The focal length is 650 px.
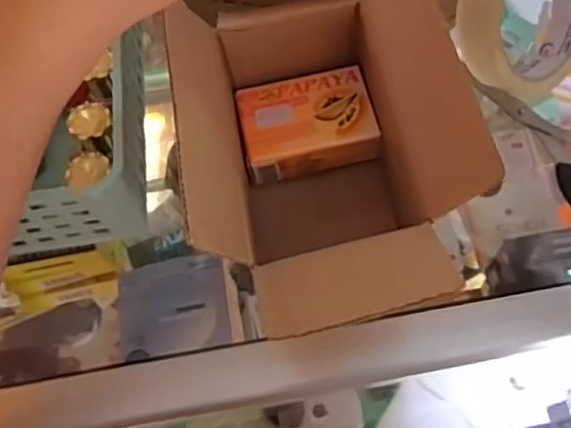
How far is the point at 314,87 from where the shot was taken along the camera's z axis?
36.8cm

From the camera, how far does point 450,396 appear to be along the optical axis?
1330mm

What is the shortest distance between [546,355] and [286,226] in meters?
1.083

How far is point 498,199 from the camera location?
0.564 metres

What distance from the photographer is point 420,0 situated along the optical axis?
288mm

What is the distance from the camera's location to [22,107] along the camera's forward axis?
211 millimetres

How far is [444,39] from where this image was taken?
0.282m

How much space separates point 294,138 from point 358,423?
105.0 centimetres

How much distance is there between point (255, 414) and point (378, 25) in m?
1.110

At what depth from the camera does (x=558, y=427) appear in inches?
49.50

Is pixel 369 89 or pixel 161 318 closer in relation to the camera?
pixel 369 89

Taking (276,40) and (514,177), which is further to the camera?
(514,177)

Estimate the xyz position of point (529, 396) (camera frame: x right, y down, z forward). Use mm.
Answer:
(478, 350, 1313)

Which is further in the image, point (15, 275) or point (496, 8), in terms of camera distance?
point (15, 275)

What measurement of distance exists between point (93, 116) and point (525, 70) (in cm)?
25.7

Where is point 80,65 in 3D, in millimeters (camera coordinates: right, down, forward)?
(-67, -50, 212)

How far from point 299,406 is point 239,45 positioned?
1089 mm

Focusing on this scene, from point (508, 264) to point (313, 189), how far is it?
21.0 cm

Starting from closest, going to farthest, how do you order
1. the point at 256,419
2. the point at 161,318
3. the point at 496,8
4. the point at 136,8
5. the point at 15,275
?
1. the point at 136,8
2. the point at 496,8
3. the point at 161,318
4. the point at 15,275
5. the point at 256,419

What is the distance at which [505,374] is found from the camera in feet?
4.365

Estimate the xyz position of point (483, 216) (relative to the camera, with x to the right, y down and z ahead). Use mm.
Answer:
(175, 1, 571)

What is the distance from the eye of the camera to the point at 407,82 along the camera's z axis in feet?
1.011

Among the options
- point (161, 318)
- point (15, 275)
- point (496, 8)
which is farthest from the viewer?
point (15, 275)
